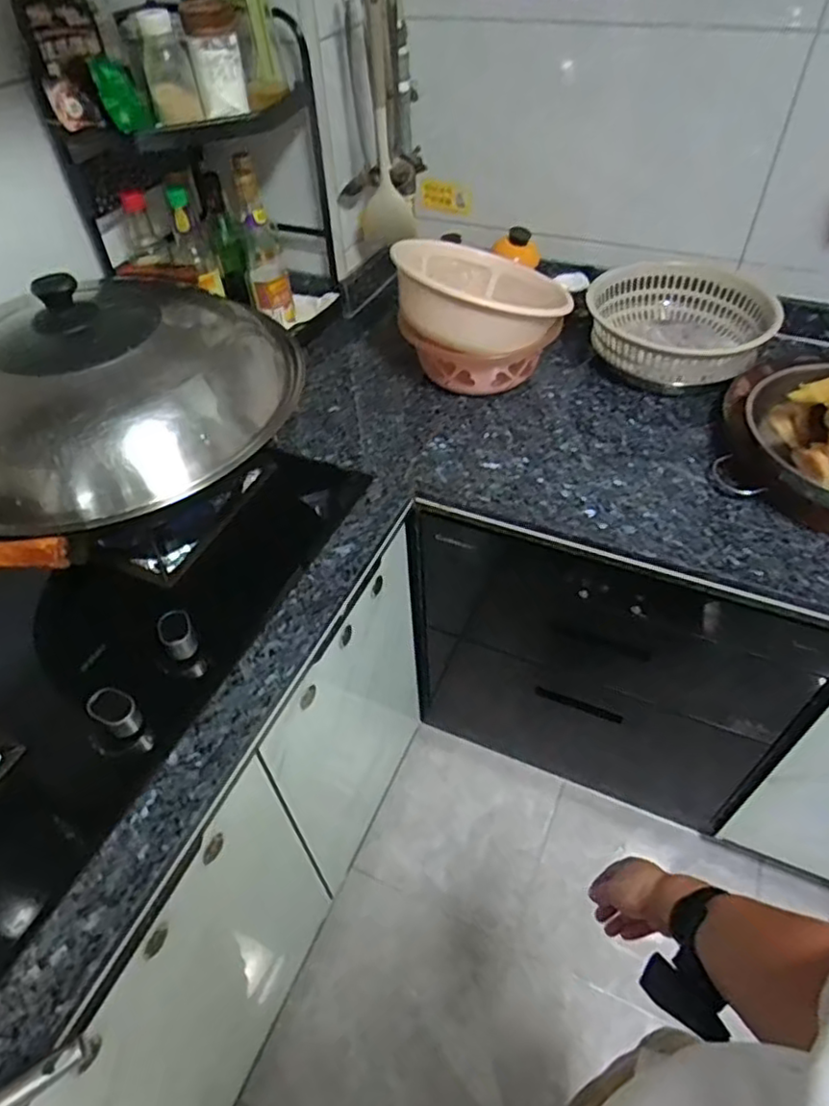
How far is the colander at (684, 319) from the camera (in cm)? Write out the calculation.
Edge pixels: (589, 315), (784, 315)
Actual size ~ 32.8 cm
Size in the image = 784 - 589 = 195 px
Focal length ~ 650 px
Depth = focal length * actual size / size in the image = 650 * 32.8 / 195 = 109.3 cm
